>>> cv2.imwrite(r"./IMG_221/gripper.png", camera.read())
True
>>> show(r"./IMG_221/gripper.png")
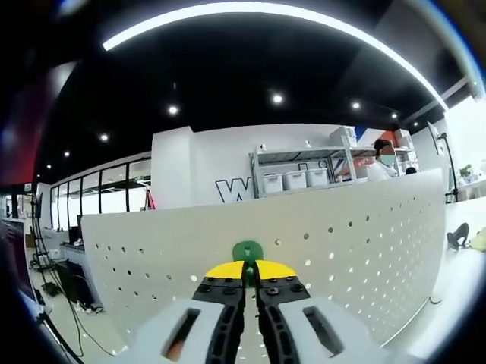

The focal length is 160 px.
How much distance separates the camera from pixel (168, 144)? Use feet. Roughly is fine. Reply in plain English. Pixel (168, 144) is at a depth of 8 feet.
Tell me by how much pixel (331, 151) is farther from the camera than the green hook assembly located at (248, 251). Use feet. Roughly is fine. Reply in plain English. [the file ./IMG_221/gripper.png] Subtracting the depth of the green hook assembly located at (248, 251) from that of pixel (331, 151) gives 7 feet.
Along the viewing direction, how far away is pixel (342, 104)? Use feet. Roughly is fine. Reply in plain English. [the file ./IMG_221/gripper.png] The camera is separated from pixel (342, 104) by 9 feet.
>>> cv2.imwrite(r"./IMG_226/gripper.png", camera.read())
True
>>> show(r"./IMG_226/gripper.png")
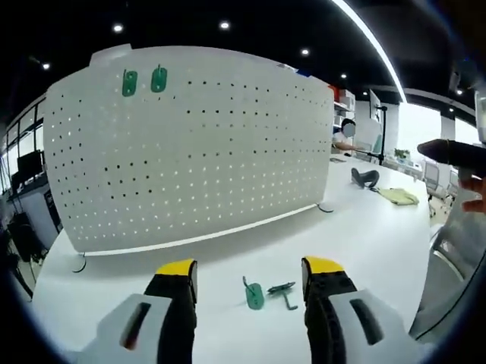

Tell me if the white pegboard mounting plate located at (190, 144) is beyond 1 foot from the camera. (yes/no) No
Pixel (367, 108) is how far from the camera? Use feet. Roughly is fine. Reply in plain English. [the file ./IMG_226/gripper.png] The estimated depth of pixel (367, 108) from the camera is 12 feet.
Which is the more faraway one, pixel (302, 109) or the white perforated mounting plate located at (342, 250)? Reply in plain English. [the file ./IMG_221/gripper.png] Measured from the camera, the farther of pixel (302, 109) and the white perforated mounting plate located at (342, 250) is pixel (302, 109).
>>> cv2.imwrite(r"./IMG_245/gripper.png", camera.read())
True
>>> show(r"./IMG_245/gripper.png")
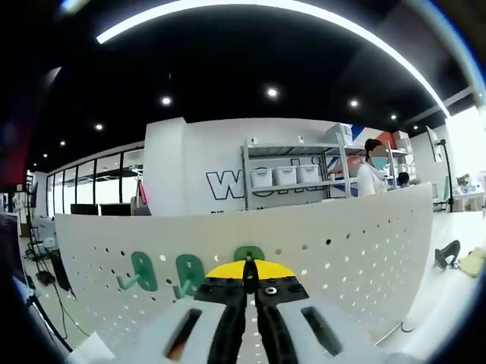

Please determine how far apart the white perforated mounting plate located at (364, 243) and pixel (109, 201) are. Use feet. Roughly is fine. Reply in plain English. The Euclidean distance from the white perforated mounting plate located at (364, 243) to pixel (109, 201) measures 14 feet.
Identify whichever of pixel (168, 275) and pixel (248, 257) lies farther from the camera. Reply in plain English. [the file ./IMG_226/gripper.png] Measured from the camera, the farther of pixel (168, 275) and pixel (248, 257) is pixel (248, 257).
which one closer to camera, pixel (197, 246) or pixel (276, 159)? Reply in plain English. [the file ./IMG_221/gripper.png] In the comparison between pixel (197, 246) and pixel (276, 159), the closer to the camera is pixel (197, 246).
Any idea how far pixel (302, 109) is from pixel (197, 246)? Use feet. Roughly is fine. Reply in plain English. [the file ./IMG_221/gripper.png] The distance of pixel (302, 109) from pixel (197, 246) is about 11 feet.
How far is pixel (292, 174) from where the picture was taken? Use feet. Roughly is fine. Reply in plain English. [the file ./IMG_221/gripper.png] From where the picture was taken, pixel (292, 174) is about 7 feet away.
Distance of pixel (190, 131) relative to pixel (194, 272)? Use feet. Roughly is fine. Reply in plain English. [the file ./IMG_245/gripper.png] The distance of pixel (194, 272) from pixel (190, 131) is about 9 feet.
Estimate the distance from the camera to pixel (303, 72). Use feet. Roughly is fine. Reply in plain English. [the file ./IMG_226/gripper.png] From where the picture was taken, pixel (303, 72) is about 10 feet away.
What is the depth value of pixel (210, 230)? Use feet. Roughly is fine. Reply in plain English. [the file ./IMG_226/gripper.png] The picture puts pixel (210, 230) at a depth of 1 foot.
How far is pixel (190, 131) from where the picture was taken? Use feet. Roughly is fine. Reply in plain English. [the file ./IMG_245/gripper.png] The picture puts pixel (190, 131) at a depth of 9 feet.
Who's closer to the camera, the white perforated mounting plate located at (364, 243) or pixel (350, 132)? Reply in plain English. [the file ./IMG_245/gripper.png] Of pixel (350, 132) and the white perforated mounting plate located at (364, 243), the one nearer the lens is the white perforated mounting plate located at (364, 243).
